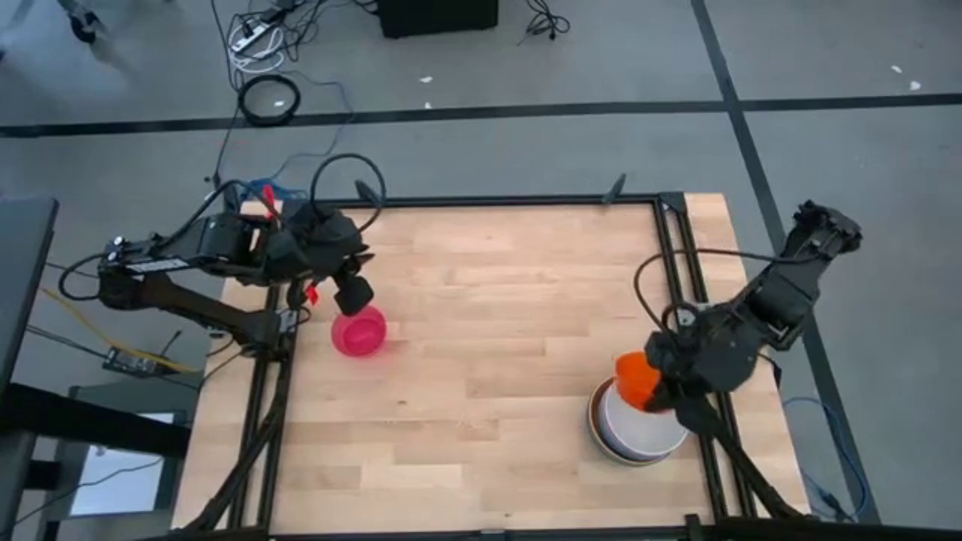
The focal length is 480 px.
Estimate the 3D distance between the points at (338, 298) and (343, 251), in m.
0.08
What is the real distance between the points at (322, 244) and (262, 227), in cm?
8.3
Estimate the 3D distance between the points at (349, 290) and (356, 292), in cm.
1.4
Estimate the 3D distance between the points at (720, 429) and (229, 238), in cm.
66.7
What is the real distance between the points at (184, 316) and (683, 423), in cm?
79.2
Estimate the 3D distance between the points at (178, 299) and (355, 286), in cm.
32.0
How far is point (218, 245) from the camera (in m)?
0.57
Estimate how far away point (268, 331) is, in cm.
91.1
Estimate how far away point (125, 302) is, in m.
0.69
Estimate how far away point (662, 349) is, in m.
0.66
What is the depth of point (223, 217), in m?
0.59
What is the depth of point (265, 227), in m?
0.61
